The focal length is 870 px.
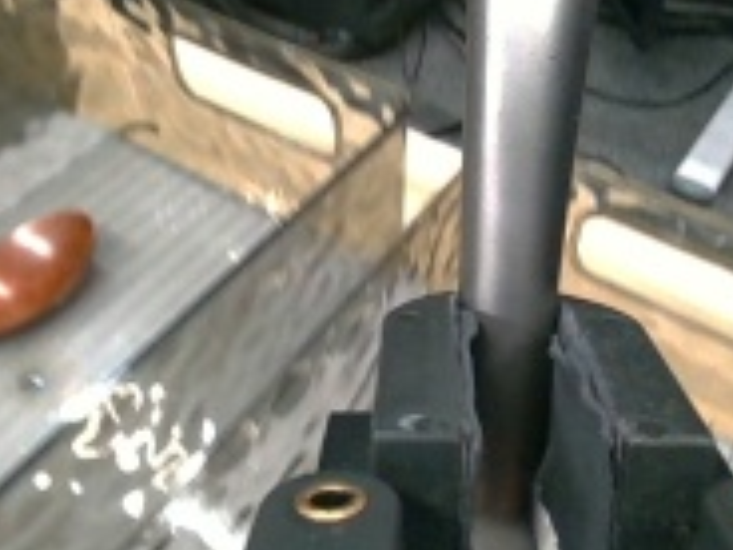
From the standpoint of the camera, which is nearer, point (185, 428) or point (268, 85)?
point (185, 428)

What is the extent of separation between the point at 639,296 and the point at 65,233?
0.208 meters

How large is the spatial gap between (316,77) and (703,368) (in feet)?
0.561

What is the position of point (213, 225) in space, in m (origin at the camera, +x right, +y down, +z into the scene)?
(-0.062, -0.020, 0.361)

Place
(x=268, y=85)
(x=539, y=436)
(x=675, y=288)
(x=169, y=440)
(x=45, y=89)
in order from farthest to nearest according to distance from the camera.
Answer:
(x=45, y=89) > (x=268, y=85) > (x=675, y=288) > (x=169, y=440) > (x=539, y=436)

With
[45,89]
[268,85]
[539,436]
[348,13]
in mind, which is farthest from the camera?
[348,13]

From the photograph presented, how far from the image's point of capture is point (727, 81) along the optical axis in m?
1.513

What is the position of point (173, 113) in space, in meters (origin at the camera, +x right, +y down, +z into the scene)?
(-0.082, -0.069, 0.381)

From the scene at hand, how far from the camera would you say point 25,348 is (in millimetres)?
319

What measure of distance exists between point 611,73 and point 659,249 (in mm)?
1350

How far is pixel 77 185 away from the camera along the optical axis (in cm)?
37.7

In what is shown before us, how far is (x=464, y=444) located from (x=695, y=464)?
0.061 feet

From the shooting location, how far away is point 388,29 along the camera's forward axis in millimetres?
1473

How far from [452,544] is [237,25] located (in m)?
0.288

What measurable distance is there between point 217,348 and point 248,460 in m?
0.052

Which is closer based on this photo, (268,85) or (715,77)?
(268,85)

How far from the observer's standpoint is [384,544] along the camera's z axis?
6.0 cm

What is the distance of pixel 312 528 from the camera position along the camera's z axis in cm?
6.1

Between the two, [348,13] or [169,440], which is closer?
[169,440]

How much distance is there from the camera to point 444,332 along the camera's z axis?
0.085 m

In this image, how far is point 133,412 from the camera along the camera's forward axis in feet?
0.759

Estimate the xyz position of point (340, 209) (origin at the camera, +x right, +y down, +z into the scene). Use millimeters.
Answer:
(-8, -21, 281)

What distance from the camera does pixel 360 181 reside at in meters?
0.286
